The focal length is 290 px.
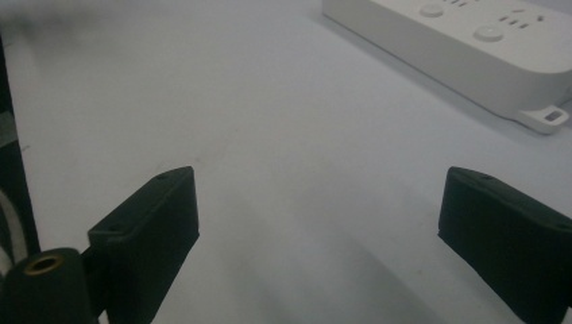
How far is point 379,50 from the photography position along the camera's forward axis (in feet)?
0.74

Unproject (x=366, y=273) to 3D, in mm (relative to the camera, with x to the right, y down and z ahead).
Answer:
(33, 46, 120)

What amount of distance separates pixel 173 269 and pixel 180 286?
0.06 metres

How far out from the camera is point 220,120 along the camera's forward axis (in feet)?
0.62

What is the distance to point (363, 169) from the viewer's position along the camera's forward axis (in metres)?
0.15

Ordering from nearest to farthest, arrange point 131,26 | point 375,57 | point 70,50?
1. point 375,57
2. point 70,50
3. point 131,26

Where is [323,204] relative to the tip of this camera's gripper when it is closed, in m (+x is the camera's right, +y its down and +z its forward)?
(0.009, 0.014, 0.031)

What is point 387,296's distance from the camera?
114 mm

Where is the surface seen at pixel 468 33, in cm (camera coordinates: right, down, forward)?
(10.8, -7.6, 17.2)

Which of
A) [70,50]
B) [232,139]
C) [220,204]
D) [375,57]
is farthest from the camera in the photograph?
[70,50]

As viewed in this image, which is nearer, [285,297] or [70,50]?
[285,297]

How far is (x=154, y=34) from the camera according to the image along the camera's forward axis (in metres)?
0.28

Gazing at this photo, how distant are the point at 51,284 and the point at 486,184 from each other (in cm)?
9.9

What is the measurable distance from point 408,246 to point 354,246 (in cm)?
2.3

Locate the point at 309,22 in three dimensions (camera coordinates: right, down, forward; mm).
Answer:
(22, -128, 269)

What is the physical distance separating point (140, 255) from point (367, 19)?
228 millimetres

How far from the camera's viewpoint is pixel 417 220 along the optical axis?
13.3 cm

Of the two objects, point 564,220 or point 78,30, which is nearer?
point 564,220

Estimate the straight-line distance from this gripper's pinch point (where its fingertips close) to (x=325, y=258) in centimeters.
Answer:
3.8

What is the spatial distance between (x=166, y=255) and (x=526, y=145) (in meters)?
0.18

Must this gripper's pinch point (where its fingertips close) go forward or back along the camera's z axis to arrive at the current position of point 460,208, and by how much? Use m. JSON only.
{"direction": "back", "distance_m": 0.029}

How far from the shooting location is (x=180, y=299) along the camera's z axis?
0.393 ft

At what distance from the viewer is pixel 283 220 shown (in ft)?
0.46

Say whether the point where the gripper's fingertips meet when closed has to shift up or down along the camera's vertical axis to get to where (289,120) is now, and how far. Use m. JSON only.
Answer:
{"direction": "up", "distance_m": 0.032}

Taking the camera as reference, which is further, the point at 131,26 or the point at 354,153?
the point at 131,26

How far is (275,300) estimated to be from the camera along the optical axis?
11.6cm

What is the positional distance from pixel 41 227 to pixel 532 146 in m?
0.26
